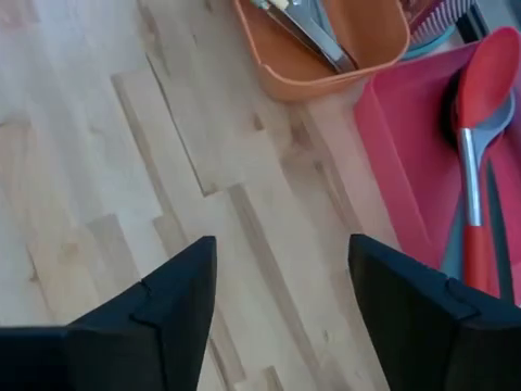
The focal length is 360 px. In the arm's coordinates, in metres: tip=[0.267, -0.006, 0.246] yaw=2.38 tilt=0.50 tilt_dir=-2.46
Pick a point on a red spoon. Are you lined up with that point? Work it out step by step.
Red spoon: at (477, 141)
Spot straight below the gripper: (249, 244)
Error right in the picture ~ 0.229 m
Error up in the picture ~ 0.103 m
Picture right, in the arm's axes = (cos(yaw), sin(yaw)) = (cos(2.38), sin(2.38)) = (-0.724, 0.690)
Picture up, in the arm's axes = (-sin(yaw), cos(yaw)) = (-0.690, -0.724)
Move = error right * picture right + error up * picture up = 0.229 * (-0.724, 0.690) + 0.103 * (-0.690, -0.724) = (-0.237, 0.083) m
Goal = tip + move = (0.267, -0.006) + (-0.237, 0.083) = (0.030, 0.077) m
Distance to move = sqrt((-0.237)**2 + 0.083**2) = 0.251 m
Lined up (within 0.02 m)? 0.251 >= 0.02, so no
